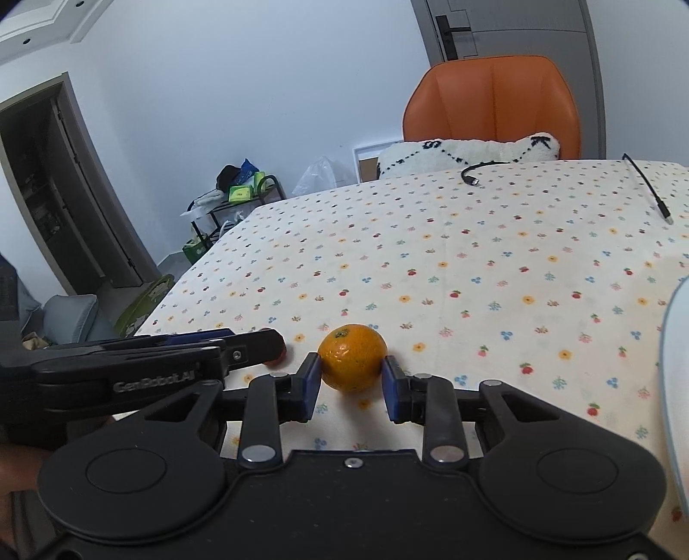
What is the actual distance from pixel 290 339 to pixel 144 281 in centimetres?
293.5

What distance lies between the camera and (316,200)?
463mm

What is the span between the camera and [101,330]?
1196mm

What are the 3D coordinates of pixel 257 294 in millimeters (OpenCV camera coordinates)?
(-92, 10, 297)

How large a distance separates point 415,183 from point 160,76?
2124 millimetres

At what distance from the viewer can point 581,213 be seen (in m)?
0.252

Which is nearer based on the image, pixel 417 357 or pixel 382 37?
pixel 417 357

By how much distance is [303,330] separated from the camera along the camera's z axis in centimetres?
23.7

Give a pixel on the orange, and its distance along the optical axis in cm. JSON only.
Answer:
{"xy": [352, 358], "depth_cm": 14.1}

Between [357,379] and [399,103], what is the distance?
1.600 metres

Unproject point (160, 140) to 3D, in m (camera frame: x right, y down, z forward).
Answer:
(-1.371, -1.011, 1.805)

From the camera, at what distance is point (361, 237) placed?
1.079 feet

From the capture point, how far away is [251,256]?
0.374 m

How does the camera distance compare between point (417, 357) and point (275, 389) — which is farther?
point (417, 357)

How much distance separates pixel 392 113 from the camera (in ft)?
4.786

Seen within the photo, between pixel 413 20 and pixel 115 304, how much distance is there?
3.161 m

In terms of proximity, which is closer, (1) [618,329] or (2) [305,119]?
(1) [618,329]

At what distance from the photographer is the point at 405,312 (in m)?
0.221
